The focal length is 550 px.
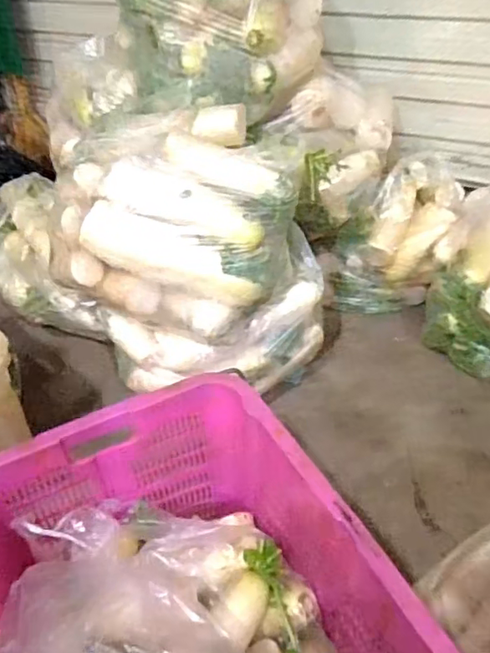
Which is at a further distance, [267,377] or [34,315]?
[34,315]

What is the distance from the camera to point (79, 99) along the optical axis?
1.201 metres

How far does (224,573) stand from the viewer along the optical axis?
0.801m

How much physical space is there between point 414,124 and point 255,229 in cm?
98.9

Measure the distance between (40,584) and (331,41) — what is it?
4.959ft

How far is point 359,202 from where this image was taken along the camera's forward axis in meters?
1.299

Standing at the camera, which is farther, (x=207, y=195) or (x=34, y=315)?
(x=34, y=315)

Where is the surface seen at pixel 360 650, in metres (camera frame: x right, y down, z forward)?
(0.153, 0.427, 0.707)

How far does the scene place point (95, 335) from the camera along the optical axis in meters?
1.396

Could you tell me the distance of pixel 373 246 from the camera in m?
1.287

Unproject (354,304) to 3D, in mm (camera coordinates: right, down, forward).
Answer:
(281, -54, 1472)

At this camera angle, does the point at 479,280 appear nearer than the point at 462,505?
No

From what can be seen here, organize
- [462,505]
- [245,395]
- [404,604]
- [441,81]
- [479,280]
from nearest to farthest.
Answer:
[404,604] → [245,395] → [462,505] → [479,280] → [441,81]

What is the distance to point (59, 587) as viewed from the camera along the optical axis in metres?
0.641

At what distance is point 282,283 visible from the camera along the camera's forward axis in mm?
1077

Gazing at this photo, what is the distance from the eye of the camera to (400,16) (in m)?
1.538

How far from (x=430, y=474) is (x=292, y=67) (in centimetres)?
85.3

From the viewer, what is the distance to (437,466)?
1.132m

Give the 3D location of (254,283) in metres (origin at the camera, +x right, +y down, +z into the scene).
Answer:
(0.015, -0.071, 0.957)

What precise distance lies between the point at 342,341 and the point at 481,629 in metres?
0.808

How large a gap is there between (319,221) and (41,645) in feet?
3.407

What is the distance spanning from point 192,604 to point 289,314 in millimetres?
569

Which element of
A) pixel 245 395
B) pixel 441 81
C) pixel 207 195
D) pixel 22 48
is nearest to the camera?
pixel 245 395
